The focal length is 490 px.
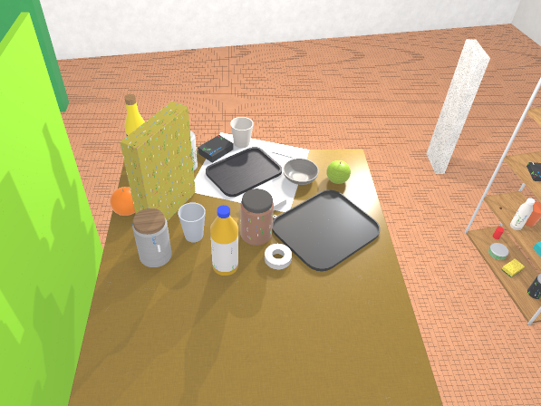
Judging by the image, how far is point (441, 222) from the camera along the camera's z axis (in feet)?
8.238

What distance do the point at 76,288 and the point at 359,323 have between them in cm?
94.3

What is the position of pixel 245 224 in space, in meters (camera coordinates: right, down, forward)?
(-0.065, 0.055, 1.250)

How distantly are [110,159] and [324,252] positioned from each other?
72.23 inches

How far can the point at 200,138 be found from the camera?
291.5 centimetres

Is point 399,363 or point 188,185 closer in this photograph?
point 399,363

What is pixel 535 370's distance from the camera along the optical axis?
6.416ft

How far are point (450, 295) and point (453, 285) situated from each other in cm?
6.1

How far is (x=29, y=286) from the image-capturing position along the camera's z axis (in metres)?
1.214

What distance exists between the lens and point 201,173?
58.62 inches

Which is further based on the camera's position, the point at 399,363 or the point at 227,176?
the point at 227,176

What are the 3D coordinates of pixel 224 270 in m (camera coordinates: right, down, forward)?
(-0.115, 0.167, 1.208)

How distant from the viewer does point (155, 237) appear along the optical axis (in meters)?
1.150

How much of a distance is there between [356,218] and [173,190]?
0.514 metres

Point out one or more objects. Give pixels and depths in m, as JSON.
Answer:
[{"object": "box", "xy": [160, 161], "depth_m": 1.201}, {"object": "jar", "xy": [152, 237], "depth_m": 1.147}, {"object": "bottle", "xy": [224, 242], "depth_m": 1.132}]

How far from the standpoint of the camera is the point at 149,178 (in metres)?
1.182

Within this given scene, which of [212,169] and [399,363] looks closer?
[399,363]

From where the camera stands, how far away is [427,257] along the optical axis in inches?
92.15
